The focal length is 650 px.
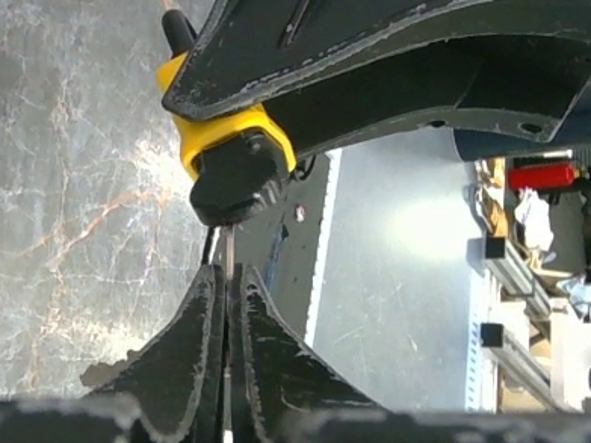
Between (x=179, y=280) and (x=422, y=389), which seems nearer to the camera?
(x=179, y=280)

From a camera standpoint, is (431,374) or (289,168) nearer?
(289,168)

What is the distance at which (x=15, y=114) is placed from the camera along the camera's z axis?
278mm

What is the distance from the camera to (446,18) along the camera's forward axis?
0.169m

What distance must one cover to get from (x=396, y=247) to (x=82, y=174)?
0.369 meters

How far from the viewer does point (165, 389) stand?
0.078m

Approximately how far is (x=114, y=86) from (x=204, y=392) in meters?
0.281

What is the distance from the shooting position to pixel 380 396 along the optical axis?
1.849ft

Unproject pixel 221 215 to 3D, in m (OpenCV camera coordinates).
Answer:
(-0.021, -0.002, 0.181)

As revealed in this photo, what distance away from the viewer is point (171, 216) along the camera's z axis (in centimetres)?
36.1

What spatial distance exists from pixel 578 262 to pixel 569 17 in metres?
5.443

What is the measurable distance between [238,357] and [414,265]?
0.577m

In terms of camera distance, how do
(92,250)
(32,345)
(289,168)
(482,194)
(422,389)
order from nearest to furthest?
(289,168) → (32,345) → (92,250) → (422,389) → (482,194)

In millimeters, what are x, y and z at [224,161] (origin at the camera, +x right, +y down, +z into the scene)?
(-20, -17, 182)

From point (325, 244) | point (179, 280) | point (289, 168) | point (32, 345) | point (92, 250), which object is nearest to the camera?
point (289, 168)

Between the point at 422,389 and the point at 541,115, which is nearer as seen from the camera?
the point at 541,115

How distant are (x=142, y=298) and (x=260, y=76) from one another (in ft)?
0.631

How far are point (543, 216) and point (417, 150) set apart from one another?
2555 millimetres

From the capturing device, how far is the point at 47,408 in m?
0.033

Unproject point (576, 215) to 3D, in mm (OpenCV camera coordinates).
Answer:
(2129, -53, 5197)

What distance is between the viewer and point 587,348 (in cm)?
102.7

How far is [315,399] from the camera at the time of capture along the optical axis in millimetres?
76

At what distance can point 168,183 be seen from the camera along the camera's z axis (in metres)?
0.361
